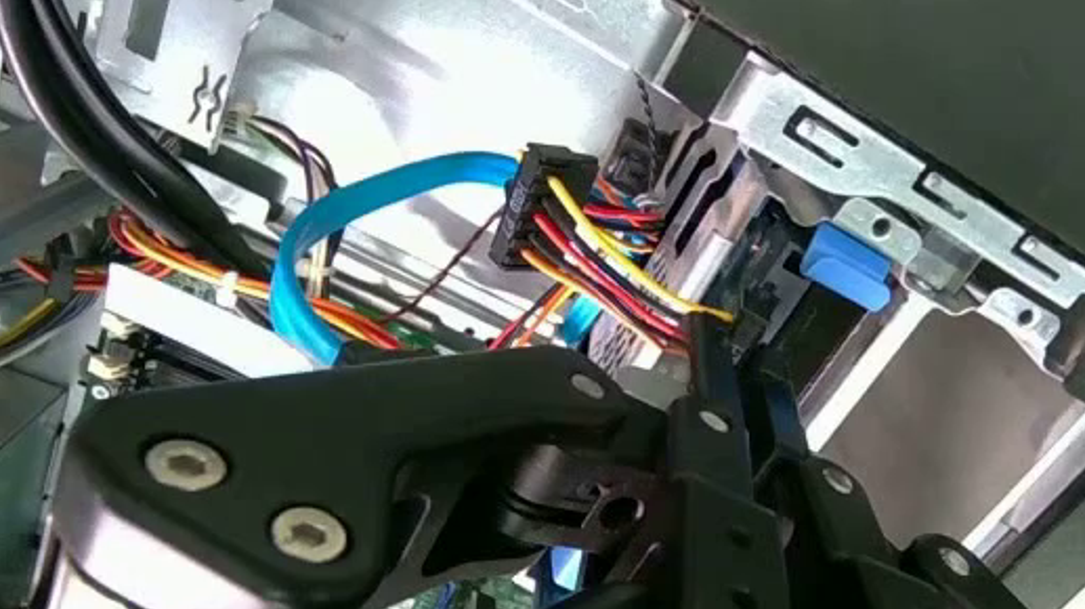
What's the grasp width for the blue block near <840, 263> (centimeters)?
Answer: 1.0 cm
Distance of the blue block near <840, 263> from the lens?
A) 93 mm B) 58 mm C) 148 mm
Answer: C
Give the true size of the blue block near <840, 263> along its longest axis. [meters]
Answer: 0.016 m
